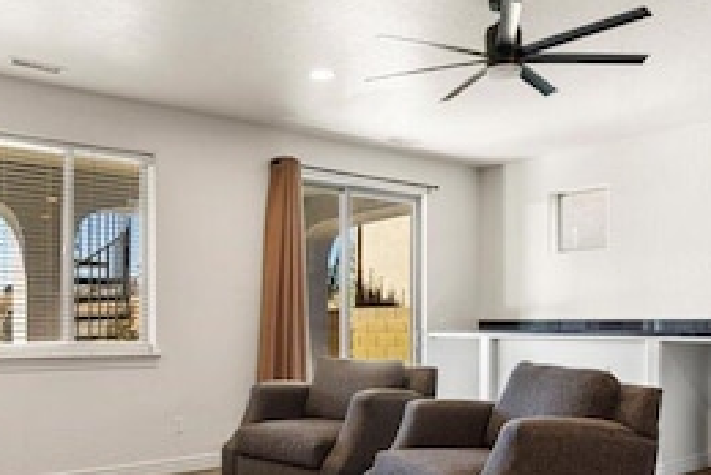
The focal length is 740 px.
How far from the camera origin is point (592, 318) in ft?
20.9

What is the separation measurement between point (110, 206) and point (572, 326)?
151 inches

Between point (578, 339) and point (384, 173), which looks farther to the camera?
point (384, 173)

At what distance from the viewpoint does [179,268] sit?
5.09 metres

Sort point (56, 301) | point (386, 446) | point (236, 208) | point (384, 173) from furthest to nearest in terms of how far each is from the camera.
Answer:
point (384, 173) → point (236, 208) → point (56, 301) → point (386, 446)

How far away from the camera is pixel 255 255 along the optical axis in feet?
18.0

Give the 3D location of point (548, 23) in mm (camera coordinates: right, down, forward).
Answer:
(933, -1024, 3881)

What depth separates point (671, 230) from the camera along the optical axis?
5.93 meters

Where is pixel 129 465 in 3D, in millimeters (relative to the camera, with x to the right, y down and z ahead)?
(-1496, 1517, 4661)

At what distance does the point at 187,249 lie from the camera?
5.15m

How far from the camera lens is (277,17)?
3732mm

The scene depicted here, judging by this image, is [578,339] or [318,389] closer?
[318,389]

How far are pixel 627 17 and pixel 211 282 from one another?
3231 mm

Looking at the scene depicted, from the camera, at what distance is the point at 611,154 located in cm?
640

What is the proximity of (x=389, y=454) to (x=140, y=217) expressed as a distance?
264 cm

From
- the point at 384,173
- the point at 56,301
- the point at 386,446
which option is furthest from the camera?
the point at 384,173

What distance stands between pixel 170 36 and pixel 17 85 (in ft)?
4.12

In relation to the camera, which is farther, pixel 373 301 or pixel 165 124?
pixel 373 301

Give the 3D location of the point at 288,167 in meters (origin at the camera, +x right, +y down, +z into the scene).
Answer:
(-0.52, -0.49, 5.62)

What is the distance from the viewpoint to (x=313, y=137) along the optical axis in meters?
6.00

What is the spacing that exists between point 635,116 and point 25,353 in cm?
445

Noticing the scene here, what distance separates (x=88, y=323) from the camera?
185 inches

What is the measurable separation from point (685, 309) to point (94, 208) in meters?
4.38
